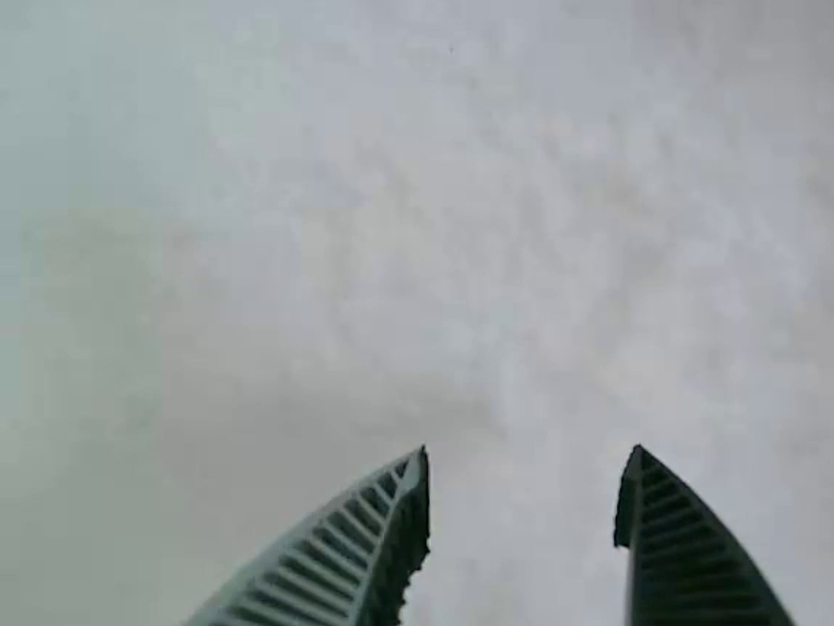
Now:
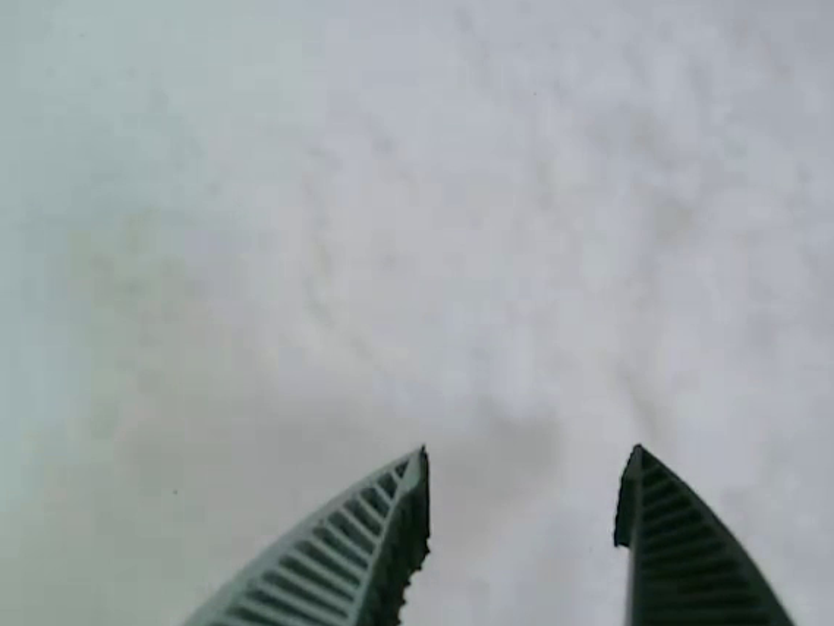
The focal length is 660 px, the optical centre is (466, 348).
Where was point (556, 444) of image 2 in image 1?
[540, 442]
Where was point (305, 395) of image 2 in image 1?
[304, 390]
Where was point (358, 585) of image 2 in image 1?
on the gripper
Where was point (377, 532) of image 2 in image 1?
on the gripper
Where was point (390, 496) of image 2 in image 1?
on the gripper
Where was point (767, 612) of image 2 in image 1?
on the gripper
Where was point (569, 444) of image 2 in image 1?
[552, 442]
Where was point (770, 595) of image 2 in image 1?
on the gripper
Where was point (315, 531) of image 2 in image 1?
on the gripper
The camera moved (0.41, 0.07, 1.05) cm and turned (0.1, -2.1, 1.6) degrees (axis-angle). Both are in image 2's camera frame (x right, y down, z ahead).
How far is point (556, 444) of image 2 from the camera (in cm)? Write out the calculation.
Match in image 1: (540, 442)
Lens distortion: small
Without the rotation = (540, 442) rotated by (-0.1, 2.1, -1.6) degrees = (567, 441)
Shift in x = 567 - 556 = 11 px
Pixels from centre = 567 - 466 = 101 px
Depth = (focal length * move right - pixels from centre * move ahead) / shift = (660 * 0.41 - 101 * 1.05) / 11 = (270.6 - 106.05) / 11 = 164.55 / 11 = 15.0 cm
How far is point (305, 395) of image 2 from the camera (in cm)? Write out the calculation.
Match in image 1: (304, 390)
Lens distortion: small
Without the rotation = (304, 390) rotated by (-0.1, 2.1, -1.6) degrees = (331, 395)
Shift in x = 331 - 305 = 26 px
Pixels from centre = 331 - 466 = -135 px
Depth = (focal length * move right - pixels from centre * move ahead) / shift = (660 * 0.41 - (-135) * 1.05) / 26 = (270.6 - (-141.75)) / 26 = 412.35 / 26 = 15.9 cm
